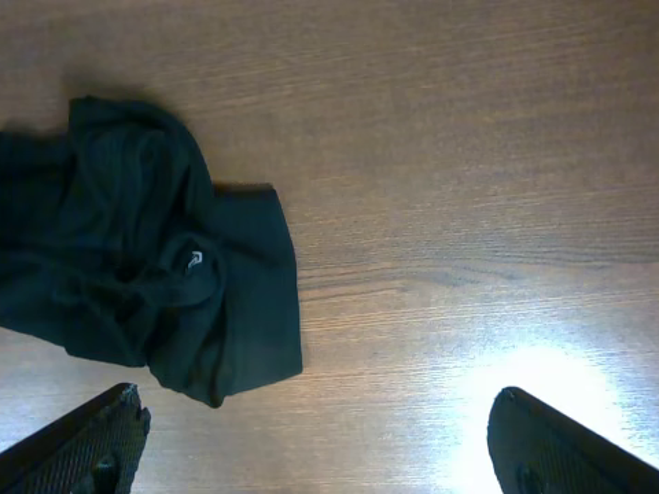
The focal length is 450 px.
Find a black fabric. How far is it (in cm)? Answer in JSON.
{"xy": [67, 235], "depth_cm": 37.1}
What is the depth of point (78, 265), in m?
0.373
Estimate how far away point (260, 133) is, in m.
0.386
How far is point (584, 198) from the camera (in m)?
0.371
